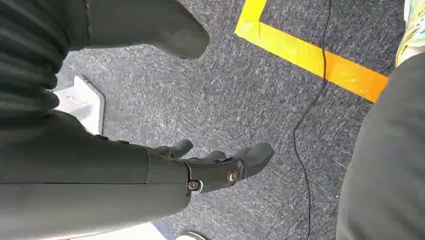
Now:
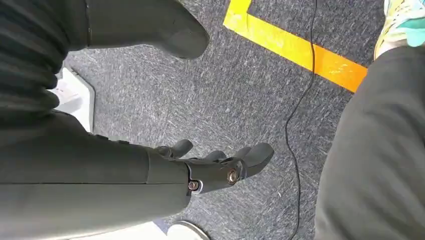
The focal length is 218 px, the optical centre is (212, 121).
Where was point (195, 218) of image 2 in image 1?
[203, 230]
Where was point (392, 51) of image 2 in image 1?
[417, 57]
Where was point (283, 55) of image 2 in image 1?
[297, 63]
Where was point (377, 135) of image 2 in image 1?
[405, 146]
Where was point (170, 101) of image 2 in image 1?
[179, 109]
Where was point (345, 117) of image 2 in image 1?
[367, 127]
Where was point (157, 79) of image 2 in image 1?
[167, 87]
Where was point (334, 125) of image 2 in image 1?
[350, 135]
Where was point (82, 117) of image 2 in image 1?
[92, 125]
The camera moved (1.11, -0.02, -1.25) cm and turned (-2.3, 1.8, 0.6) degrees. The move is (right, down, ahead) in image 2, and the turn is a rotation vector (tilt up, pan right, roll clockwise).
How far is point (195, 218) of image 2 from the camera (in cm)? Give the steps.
Match in image 1: (203, 230)
Lens distortion: small
Corrected for the turn = (203, 230) rotated by (2.3, -1.8, -0.6) degrees = (197, 220)
Shift in x = 197 - 195 = 2 px, too small to triangulate
Depth by eye ≈ 101.6 cm
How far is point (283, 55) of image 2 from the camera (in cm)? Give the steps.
Match in image 1: (297, 63)
Lens distortion: small
Corrected for the turn = (297, 63) rotated by (2.3, -1.8, -0.6) degrees = (289, 53)
Shift in x = 289 - 283 = 6 px, too small to triangulate
Depth by eye ≈ 57.8 cm
